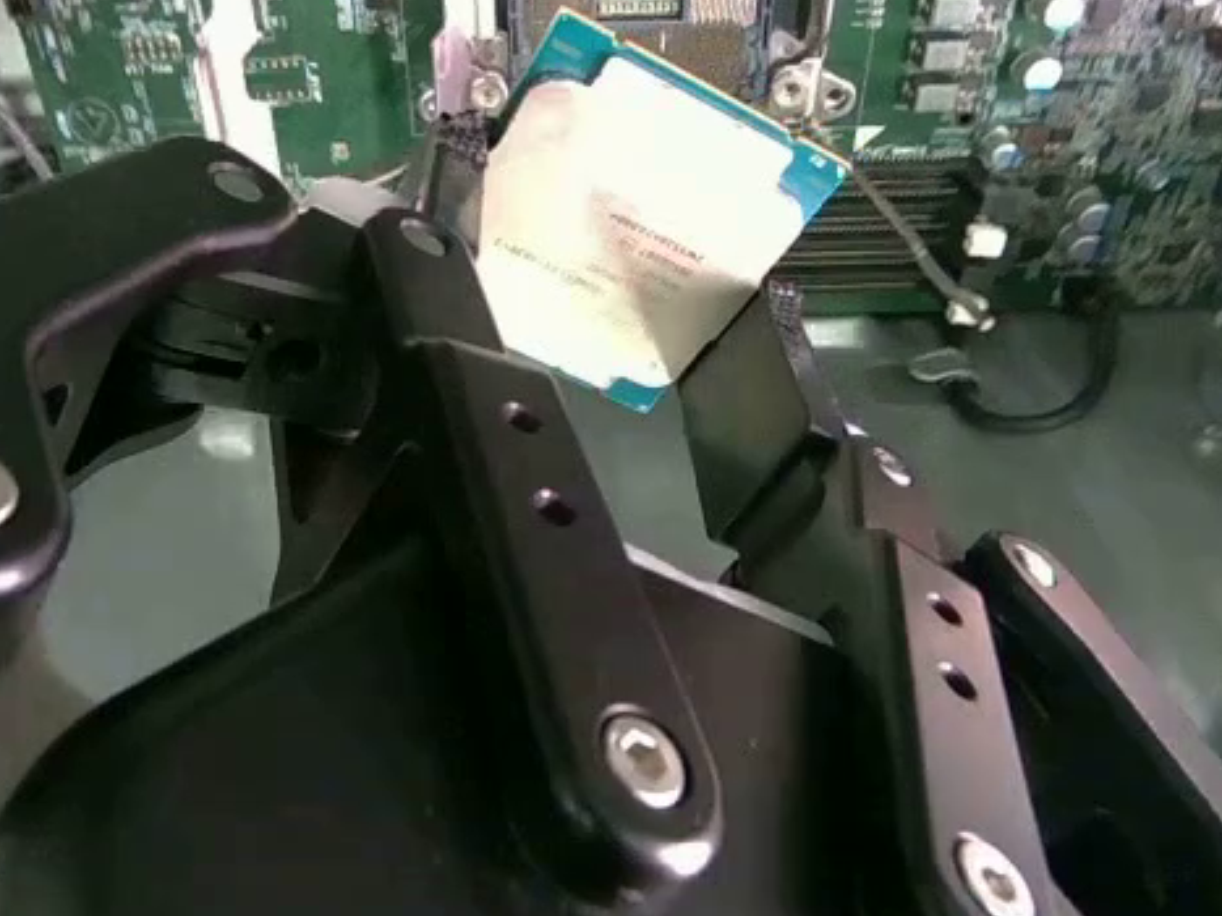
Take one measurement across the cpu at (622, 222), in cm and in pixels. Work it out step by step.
Real size: about 4.4 cm
Edges: (490, 150), (750, 292)
Size in the image = sqrt((750 - 490)^2 + (292 - 150)^2) = 296 px
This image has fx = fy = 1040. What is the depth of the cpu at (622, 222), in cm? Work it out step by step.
Distance from the camera = focal length * real size / size in the image = 1040 * 4.4 / 296 = 15.5 cm
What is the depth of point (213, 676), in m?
0.064
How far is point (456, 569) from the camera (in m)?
0.077
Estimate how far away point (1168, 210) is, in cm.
26.1
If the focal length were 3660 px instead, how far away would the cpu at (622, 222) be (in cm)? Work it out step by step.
Distance from the camera = focal length * real size / size in the image = 3660 * 4.4 / 296 = 54.4 cm
